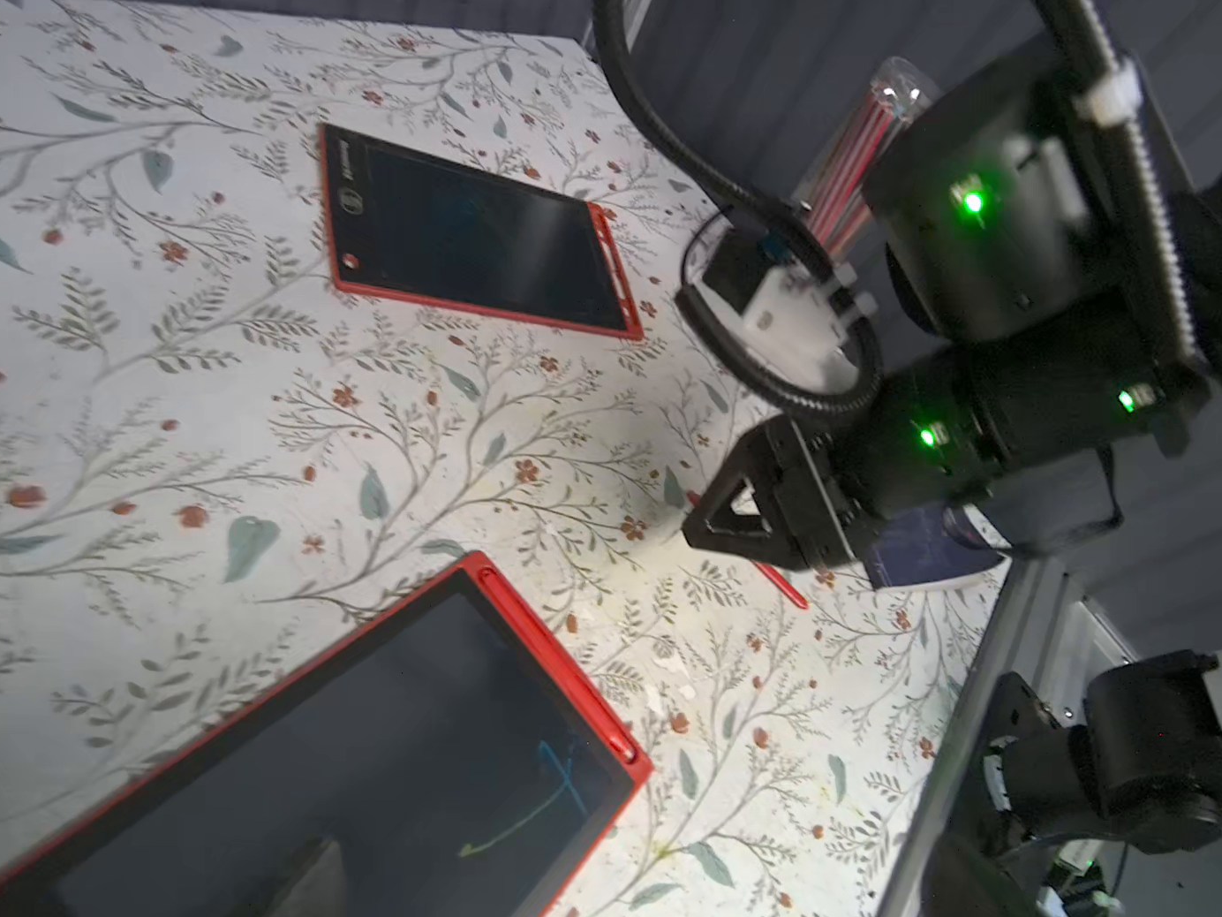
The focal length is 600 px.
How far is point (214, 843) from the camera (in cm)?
21.6
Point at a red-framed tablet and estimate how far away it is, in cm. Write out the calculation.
Location: (449, 236)
Opposite edges: (325, 206), (618, 255)
Size in pixels = sqrt((618 - 325)^2 + (255 - 206)^2) = 297 px
True size ≈ 22.2 cm
Depth = focal length * true size / size in pixels = 600 * 22.2 / 297 = 44.8 cm
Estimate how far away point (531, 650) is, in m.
0.31
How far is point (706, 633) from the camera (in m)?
0.37
